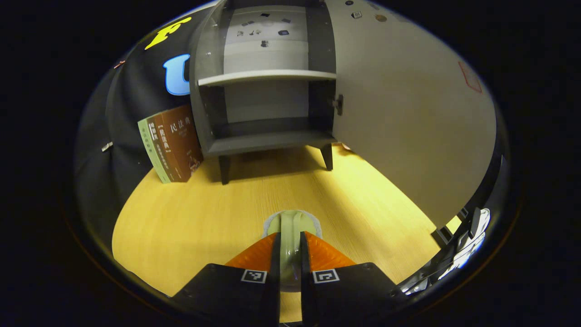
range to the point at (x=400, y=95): 14 centimetres.
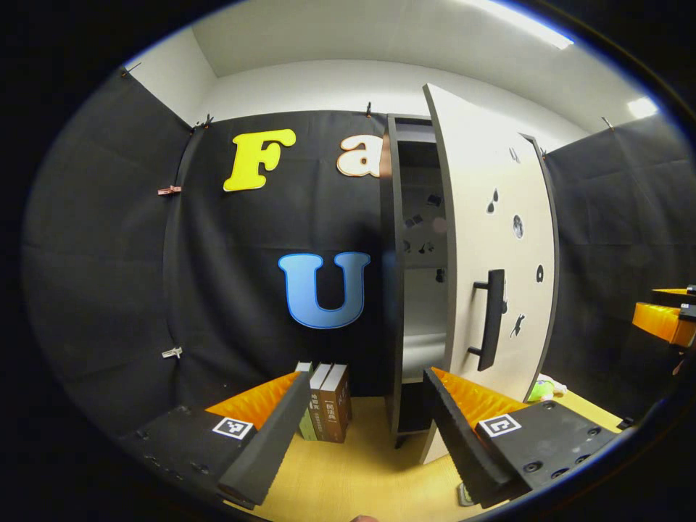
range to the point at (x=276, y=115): 77 centimetres.
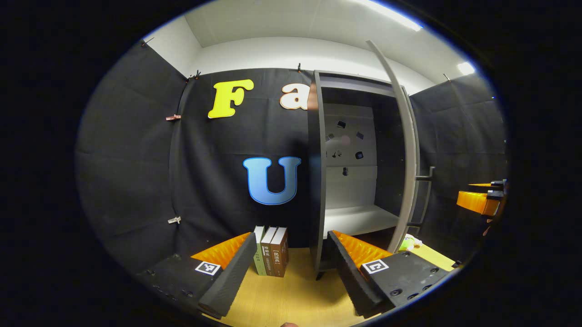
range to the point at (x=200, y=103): 68 centimetres.
